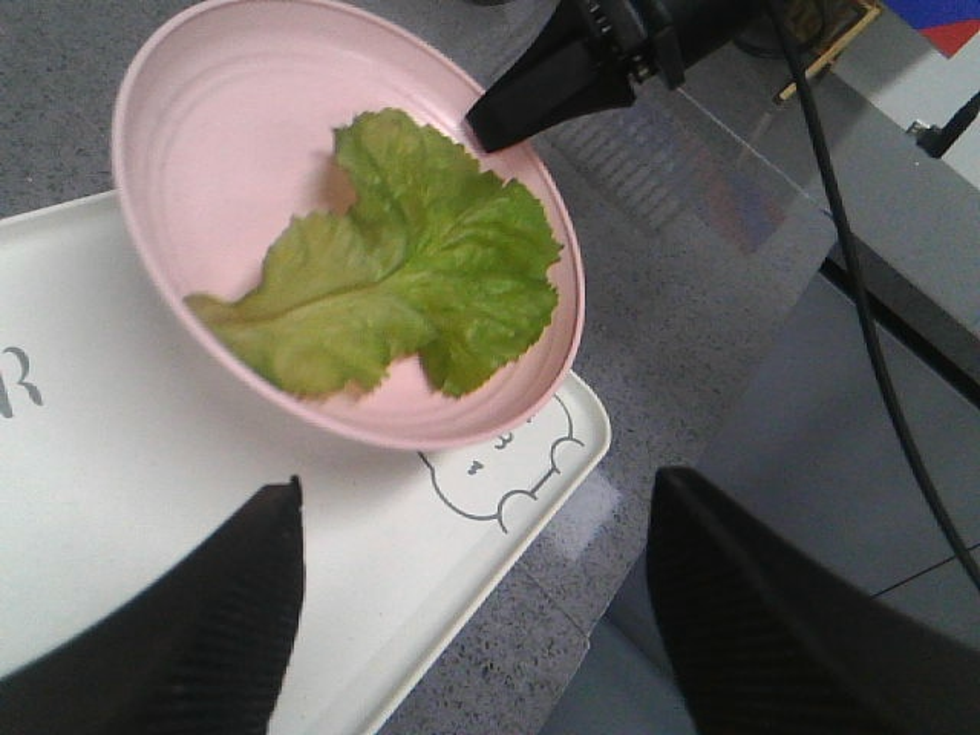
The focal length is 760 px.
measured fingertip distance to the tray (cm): 22.9
